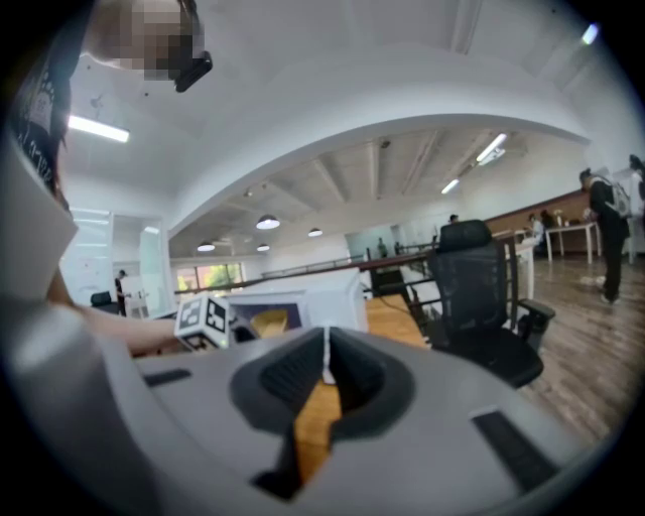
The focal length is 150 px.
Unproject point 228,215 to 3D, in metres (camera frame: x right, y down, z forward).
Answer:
(-3.556, -1.368, 4.925)

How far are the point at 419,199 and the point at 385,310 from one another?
6187 millimetres

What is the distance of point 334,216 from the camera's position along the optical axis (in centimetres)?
633.5

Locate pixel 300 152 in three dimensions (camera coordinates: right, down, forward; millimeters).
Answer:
(-246, -996, 1346)

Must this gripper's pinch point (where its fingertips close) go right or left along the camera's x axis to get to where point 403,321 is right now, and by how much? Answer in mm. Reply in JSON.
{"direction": "right", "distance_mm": 327}

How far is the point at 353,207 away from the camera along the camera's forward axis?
20.095 feet

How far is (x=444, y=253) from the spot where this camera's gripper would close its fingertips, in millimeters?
1028

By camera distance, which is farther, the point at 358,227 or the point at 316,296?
the point at 358,227

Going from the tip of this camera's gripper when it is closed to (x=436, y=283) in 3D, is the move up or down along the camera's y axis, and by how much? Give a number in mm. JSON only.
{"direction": "down", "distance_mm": 146}

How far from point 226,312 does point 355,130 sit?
1.583 metres

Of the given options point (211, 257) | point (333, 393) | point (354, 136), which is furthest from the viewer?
point (211, 257)

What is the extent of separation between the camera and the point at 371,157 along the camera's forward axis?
3.682 m

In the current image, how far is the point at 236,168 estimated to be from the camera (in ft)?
5.097

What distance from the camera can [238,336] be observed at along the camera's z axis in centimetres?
28.7

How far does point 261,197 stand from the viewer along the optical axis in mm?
4608

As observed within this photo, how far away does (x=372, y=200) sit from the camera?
5896 mm

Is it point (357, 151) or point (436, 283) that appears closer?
point (436, 283)

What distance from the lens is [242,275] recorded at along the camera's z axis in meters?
6.176

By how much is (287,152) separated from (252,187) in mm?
3284

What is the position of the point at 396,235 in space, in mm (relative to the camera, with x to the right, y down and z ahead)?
(2828, -684, 5696)

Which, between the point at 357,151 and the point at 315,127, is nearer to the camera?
the point at 315,127

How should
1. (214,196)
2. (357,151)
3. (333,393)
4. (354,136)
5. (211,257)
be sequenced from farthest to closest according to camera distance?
(211,257), (357,151), (214,196), (354,136), (333,393)

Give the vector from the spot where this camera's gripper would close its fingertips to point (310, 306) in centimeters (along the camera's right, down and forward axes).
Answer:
(-2.5, 6.5, 21.1)

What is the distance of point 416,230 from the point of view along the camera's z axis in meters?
5.303

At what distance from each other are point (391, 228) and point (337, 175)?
117.01 inches

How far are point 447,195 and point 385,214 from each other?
106.50 inches

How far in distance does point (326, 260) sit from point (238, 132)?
5290 millimetres
